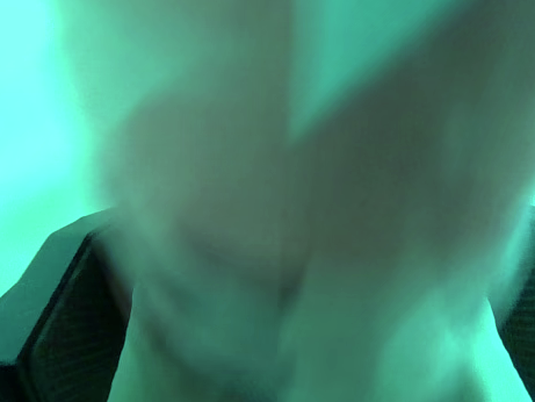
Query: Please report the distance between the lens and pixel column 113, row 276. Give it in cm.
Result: 7.5
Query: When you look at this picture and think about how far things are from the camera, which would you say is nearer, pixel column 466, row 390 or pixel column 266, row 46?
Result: pixel column 266, row 46
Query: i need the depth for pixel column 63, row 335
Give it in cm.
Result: 6.3
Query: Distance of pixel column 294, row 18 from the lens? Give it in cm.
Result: 4.6
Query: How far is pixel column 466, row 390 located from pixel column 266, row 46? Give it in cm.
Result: 6.8
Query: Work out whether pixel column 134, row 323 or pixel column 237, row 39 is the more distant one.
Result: pixel column 134, row 323
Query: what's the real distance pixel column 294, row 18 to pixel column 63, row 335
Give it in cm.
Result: 5.1
